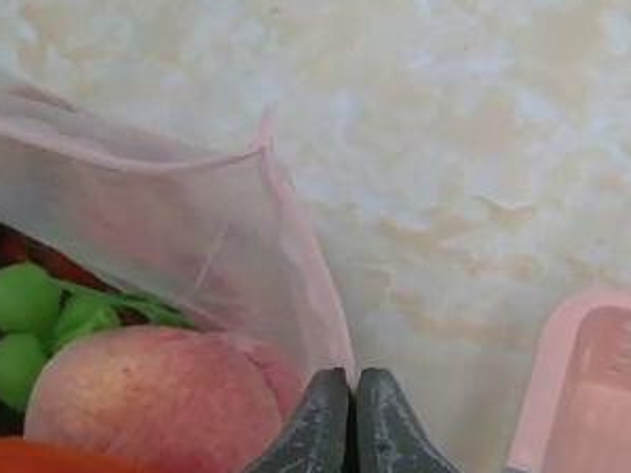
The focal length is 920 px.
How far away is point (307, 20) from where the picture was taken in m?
0.458

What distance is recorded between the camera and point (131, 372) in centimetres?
19.3

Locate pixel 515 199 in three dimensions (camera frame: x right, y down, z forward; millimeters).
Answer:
(89, -16, 400)

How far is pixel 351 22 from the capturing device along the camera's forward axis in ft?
1.487

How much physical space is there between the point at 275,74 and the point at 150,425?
286 mm

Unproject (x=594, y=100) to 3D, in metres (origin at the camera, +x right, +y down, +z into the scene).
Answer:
(0.129, -0.063, 0.413)

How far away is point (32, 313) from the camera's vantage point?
9.10 inches

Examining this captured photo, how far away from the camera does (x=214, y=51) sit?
46.0cm

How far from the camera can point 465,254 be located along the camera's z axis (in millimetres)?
394

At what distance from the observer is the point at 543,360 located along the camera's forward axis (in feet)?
0.939

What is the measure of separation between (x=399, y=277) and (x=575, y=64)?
13.3cm

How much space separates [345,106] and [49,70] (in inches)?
6.06

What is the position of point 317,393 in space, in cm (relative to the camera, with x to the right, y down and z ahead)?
(0.1, 2.2, 12.6)

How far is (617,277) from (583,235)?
0.024 metres

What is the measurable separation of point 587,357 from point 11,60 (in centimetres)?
32.4

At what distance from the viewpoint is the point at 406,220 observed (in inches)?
15.96

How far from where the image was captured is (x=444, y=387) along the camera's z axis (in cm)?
37.3

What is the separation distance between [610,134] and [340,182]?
4.89 inches
